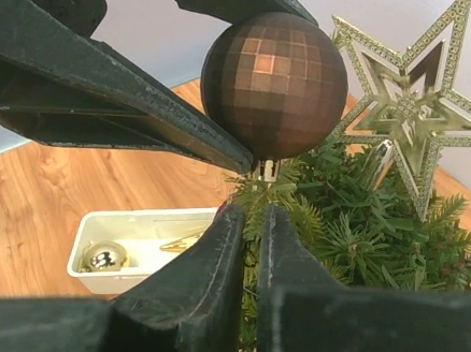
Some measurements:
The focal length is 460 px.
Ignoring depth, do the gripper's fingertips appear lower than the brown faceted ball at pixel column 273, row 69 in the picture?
Yes.
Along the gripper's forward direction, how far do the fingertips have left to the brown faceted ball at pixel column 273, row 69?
Approximately 0.9 in.
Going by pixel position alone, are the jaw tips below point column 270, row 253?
No.
